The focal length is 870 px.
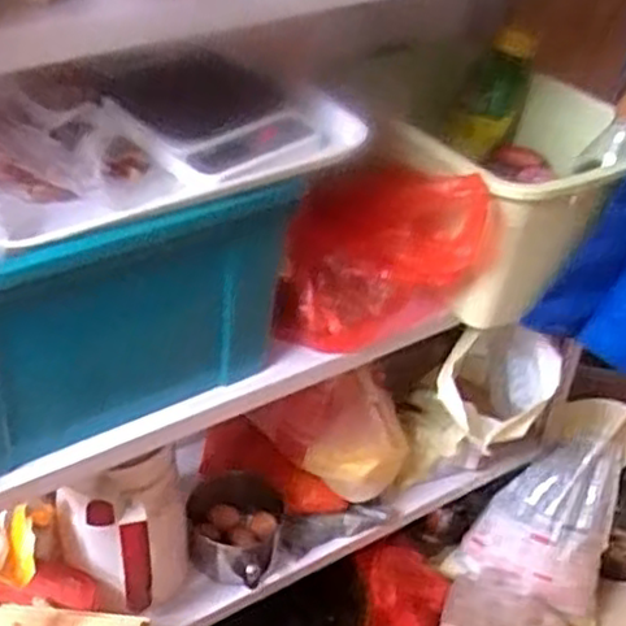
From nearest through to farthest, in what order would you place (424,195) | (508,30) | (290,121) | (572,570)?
(290,121)
(424,195)
(508,30)
(572,570)

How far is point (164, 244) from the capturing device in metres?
0.80

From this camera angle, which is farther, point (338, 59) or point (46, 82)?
point (338, 59)

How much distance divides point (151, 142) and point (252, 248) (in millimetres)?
141

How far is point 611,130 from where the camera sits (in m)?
1.10

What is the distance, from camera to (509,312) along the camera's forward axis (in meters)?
1.11

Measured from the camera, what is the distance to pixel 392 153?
107.4cm

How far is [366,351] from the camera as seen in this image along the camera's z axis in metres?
1.04

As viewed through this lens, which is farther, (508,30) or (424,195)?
(508,30)

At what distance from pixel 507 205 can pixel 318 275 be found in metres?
0.22

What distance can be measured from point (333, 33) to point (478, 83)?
0.648 feet

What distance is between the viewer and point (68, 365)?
834mm

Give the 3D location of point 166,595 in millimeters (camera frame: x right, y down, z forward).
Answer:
(-198, 382, 1135)

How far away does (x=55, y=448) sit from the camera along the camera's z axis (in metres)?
0.88

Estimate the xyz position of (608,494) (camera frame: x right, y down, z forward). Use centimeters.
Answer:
(48.0, 30.0, 146.6)

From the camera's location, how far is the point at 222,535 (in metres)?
1.19

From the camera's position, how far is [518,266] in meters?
1.05

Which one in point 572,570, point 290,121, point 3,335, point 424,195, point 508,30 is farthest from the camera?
point 572,570

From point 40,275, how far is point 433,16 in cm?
56.0

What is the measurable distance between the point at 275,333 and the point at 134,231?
314 millimetres

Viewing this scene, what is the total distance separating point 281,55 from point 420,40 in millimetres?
197

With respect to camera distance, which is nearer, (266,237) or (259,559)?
(266,237)

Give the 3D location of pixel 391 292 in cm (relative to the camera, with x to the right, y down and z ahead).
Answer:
(8.6, -2.1, 99.4)
